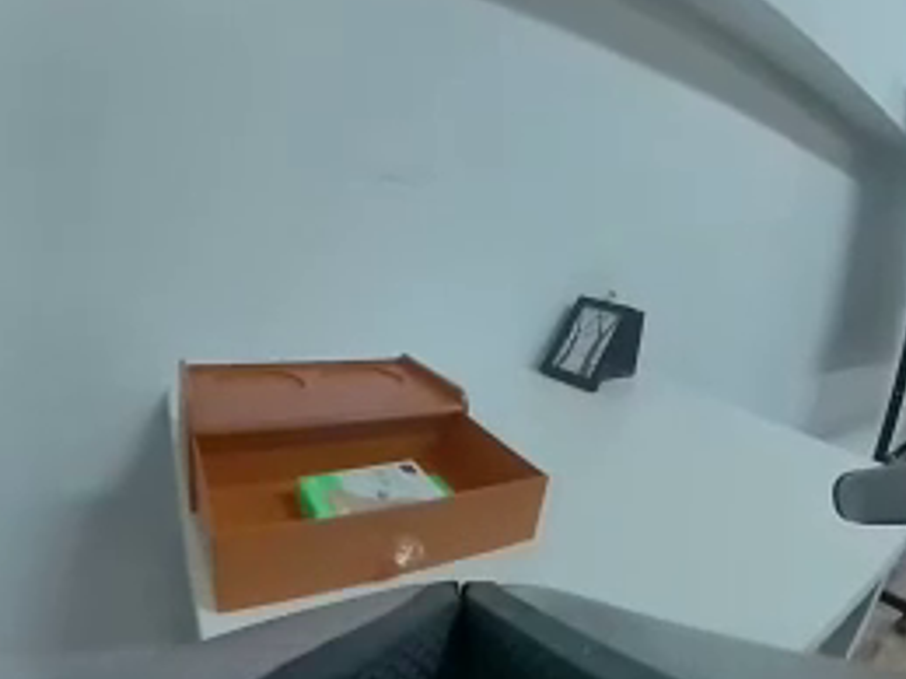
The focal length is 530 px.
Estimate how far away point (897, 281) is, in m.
2.173
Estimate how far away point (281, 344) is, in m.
0.751
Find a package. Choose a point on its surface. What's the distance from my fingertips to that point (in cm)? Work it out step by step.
Where the fingertips would meet: at (499, 579), depth ≈ 11.0 cm
Package: at (369, 481), depth ≈ 45.7 cm
Forward = object depth − fingertip depth = 45.7 − 11.0 = 34.7 cm
Right of the fingertips ≈ -9.2 cm
Down from the fingertips ≈ 7.6 cm
Distance = √(forward² + right² + down²) = √(34.7² + (-9.2)² + 7.6²) = 36.7 cm
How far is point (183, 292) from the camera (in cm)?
66.4
